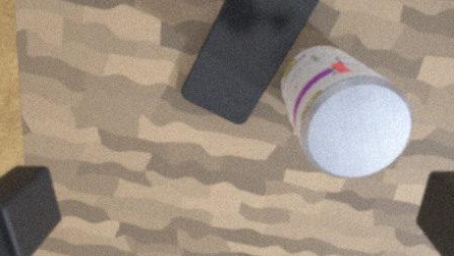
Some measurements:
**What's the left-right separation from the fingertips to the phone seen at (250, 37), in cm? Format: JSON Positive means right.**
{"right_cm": 0.6}

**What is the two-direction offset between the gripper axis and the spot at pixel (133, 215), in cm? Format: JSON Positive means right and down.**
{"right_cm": -13.1, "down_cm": 18.5}

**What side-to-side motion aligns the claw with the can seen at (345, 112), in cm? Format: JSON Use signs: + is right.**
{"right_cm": 6.3}

